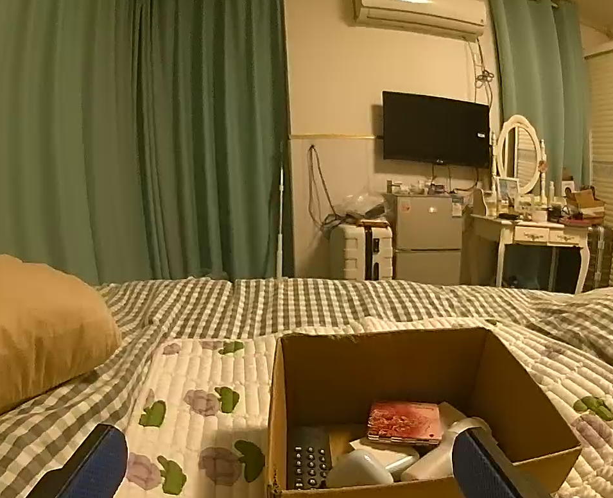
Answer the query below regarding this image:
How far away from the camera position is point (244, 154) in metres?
2.435

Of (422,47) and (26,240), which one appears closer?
(26,240)

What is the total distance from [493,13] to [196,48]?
6.816 feet

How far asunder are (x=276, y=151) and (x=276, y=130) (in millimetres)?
135

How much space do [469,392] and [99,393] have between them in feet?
1.232

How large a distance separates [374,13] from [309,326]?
2.312m

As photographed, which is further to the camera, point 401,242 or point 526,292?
point 401,242

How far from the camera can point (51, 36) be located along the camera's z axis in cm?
119.0

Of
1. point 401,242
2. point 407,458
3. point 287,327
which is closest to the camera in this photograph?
point 407,458

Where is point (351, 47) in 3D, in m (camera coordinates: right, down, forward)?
(0.295, -1.314, 2.302)

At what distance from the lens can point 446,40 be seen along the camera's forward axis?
7.587 feet

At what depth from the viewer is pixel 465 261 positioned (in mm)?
2412

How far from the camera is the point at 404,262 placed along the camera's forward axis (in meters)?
2.119

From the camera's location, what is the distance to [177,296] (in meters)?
0.679

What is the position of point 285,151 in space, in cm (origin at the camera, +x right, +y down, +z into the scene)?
(-12.2, -60.7, 240.1)

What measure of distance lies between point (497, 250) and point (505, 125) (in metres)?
0.882

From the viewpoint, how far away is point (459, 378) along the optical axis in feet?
1.259

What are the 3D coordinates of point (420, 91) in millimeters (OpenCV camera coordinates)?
(731, -1042, 2351)

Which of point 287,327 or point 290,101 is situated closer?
point 287,327

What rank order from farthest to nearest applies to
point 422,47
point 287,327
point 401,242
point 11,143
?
point 422,47
point 401,242
point 11,143
point 287,327

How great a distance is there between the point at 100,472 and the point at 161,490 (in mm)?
212

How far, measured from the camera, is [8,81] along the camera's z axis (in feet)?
3.127

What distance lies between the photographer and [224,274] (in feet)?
8.126
